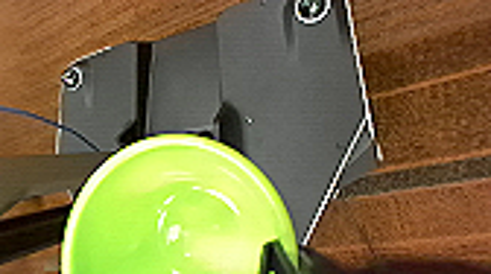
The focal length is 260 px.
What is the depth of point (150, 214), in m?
0.154
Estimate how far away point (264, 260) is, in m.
0.120
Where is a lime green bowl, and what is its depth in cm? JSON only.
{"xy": [179, 211], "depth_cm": 15.7}
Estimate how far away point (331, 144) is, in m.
0.392
